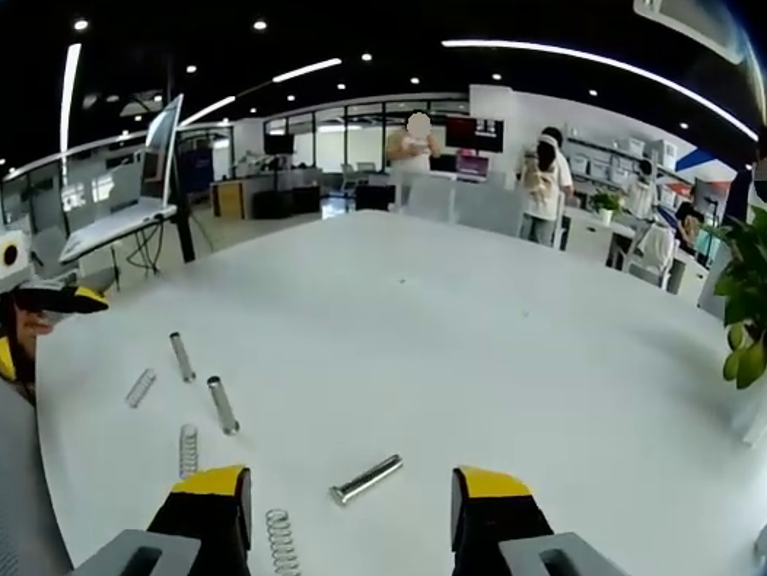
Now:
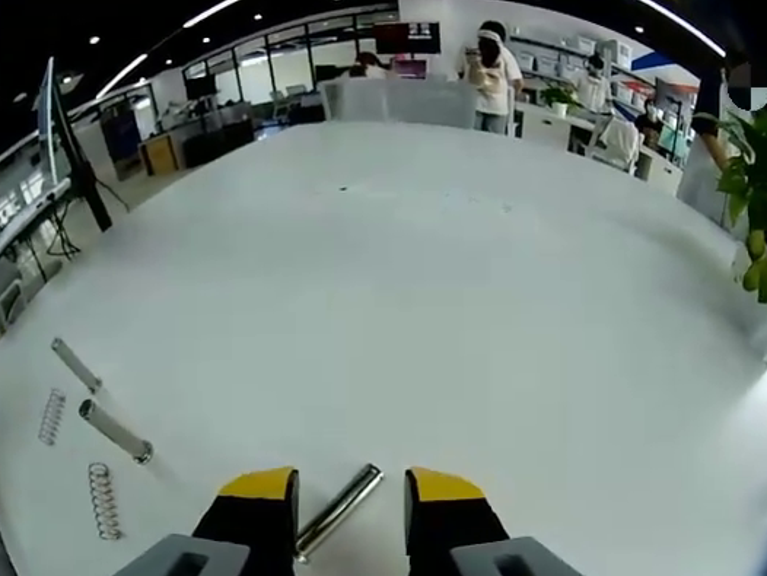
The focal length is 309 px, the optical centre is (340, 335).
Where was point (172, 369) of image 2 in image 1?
[263, 381]
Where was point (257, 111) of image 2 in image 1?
[326, 179]
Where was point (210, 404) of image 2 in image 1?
[292, 408]
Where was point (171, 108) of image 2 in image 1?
[248, 157]
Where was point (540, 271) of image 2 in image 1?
[538, 363]
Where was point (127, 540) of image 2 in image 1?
hidden
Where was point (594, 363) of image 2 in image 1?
[564, 427]
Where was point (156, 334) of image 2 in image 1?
[249, 355]
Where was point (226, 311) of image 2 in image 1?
[308, 352]
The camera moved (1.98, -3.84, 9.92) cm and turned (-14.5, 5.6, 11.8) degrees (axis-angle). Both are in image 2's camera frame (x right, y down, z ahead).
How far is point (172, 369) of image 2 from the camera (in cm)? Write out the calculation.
In image 1: (263, 381)
Lens distortion: too large to triangulate
Depth ≈ 21.0 cm
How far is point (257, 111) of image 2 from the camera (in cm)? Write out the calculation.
In image 1: (326, 179)
Lens distortion: too large to triangulate
Depth ≈ 390.8 cm
